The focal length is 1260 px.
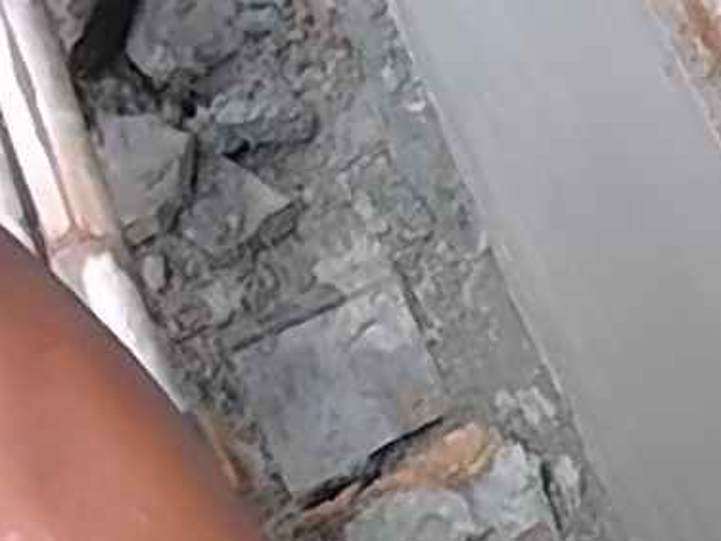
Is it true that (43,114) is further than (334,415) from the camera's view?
No

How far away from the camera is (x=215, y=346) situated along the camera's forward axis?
39.79 inches

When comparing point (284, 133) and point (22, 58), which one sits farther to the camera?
point (284, 133)

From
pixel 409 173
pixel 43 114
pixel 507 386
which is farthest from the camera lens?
pixel 409 173

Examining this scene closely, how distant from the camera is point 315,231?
3.390ft

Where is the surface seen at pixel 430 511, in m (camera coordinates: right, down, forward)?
(0.050, 0.171, 0.892)

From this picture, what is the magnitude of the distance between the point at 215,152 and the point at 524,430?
0.345 m

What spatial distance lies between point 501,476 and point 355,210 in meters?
0.263

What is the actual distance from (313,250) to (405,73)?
0.598 feet

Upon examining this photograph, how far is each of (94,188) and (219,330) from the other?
11.04 inches

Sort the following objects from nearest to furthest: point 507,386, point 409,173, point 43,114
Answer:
point 43,114, point 507,386, point 409,173

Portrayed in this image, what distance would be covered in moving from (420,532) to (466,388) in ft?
0.385

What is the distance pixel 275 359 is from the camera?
38.88 inches

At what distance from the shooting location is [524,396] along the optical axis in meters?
0.896

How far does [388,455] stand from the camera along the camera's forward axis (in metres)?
0.942

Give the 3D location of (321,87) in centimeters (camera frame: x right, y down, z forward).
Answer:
(-3.2, -15.1, 104.1)

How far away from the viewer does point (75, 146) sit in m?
0.758

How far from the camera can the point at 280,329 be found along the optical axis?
0.990 meters

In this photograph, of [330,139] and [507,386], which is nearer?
[507,386]

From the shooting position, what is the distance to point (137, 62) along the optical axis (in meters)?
1.050

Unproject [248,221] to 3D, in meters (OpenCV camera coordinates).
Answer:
(-0.091, -0.040, 1.029)

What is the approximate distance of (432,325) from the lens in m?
0.977

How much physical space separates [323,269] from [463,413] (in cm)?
17.3
